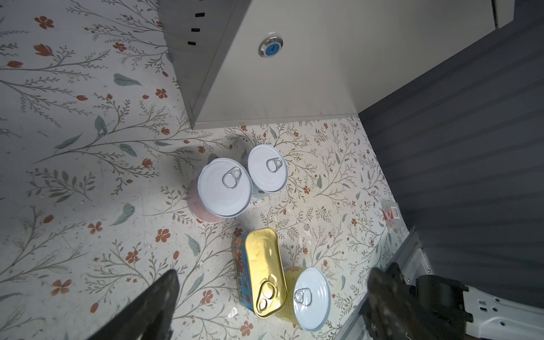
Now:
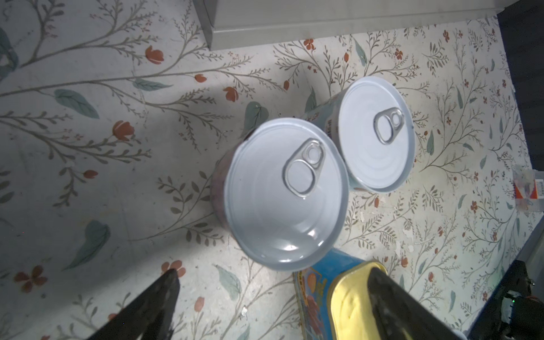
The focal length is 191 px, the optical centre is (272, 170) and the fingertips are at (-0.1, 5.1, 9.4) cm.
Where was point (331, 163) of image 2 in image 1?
[245, 177]
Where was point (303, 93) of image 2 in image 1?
[239, 150]
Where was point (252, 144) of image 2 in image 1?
[210, 166]
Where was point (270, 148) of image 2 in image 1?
[217, 169]
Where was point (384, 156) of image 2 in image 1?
[272, 177]
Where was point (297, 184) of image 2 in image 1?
[229, 184]
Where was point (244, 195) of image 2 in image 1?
[205, 185]
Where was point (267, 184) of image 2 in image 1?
[215, 182]
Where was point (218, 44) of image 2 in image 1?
[196, 127]
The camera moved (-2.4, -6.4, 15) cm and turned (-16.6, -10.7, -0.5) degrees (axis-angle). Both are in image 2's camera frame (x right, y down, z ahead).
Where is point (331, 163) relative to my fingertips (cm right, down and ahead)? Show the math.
Match in image 1: (245, 177)
Lens distortion: small
Without the rotation = (245, 177) rotated by (16.6, 10.7, 0.5) degrees = (281, 121)
Shift in x = 281 - 331 = -50 px
Pixels from centre = 281 - 272 = 9 px
Depth = (focal length * move right - pixels from centre * move ahead) / shift = (191 * (-2.4) - 9 * 15) / (-50) = (-458.4 - 135) / (-50) = -593.4 / (-50) = 11.9 cm
Right of the camera = (x - centre x) * depth / focal length = (331 - 272) * 11.9 / 191 = 3.7 cm
Down from the camera = (y - centre y) * depth / focal length = (163 - 170) * 11.9 / 191 = -0.4 cm
From the fingertips = (right, down, depth) - fingertips = (3.7, -0.4, 11.9) - (-0.1, 5.1, 9.4) = (3.8, -5.5, 2.5) cm
Between the fingers? no
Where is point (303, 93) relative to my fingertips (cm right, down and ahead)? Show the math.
Match in image 1: (239, 150)
Lens distortion: small
Without the rotation = (239, 150) rotated by (16.6, 10.7, 0.5) degrees = (275, 91)
Shift in x = 275 - 303 = -28 px
Pixels from centre = 275 - 272 = 3 px
Depth = (focal length * move right - pixels from centre * move ahead) / shift = (191 * (-2.4) - 3 * 15) / (-28) = (-458.4 - 45) / (-28) = -503.4 / (-28) = 18.0 cm
Right of the camera ≈ 2.9 cm
Down from the camera ≈ -6.8 cm
From the fingertips = (right, down, depth) - fingertips = (2.9, -6.8, 18.0) - (-0.1, 5.1, 9.4) = (3.0, -11.9, 8.6) cm
Between the fingers? no
